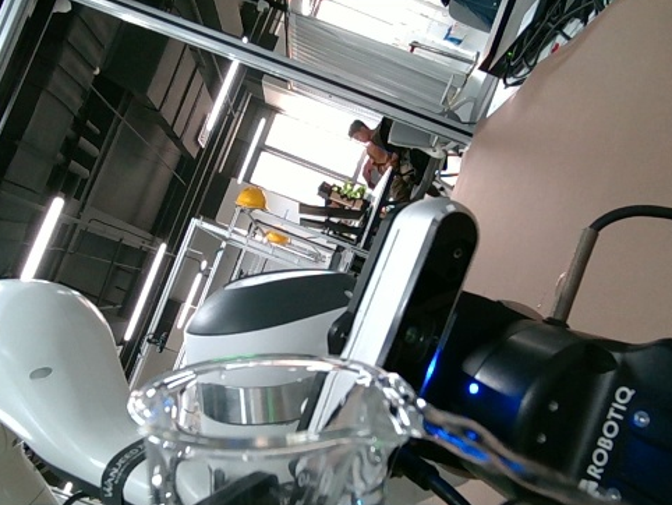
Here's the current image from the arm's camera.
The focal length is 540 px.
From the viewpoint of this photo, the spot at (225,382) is 11.7 centimetres away.
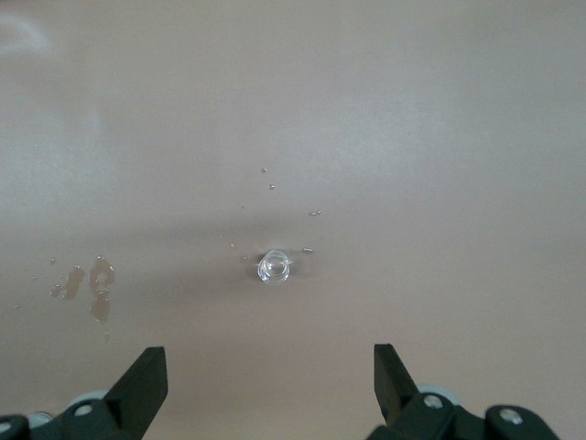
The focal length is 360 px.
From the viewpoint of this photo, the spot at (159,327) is 65.3 centimetres away.
